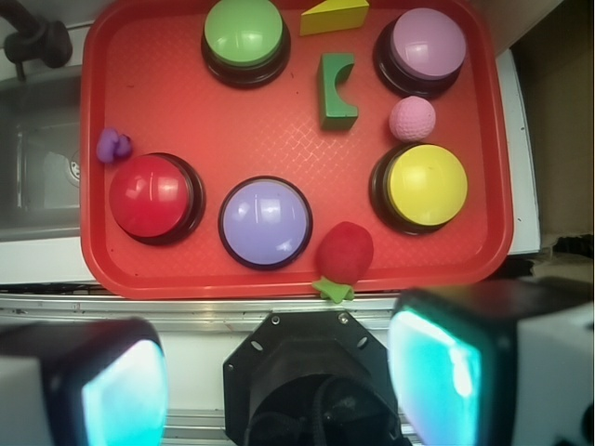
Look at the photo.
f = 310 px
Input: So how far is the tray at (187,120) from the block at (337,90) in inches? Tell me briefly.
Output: Around 5.9 in, point to point.
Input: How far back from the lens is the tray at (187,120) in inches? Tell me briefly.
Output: I'd say 11.7 in.
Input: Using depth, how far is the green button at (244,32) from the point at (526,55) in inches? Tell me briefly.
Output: Straight line: 12.0 in.
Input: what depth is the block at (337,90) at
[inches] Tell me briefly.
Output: 11.7 in from the camera.
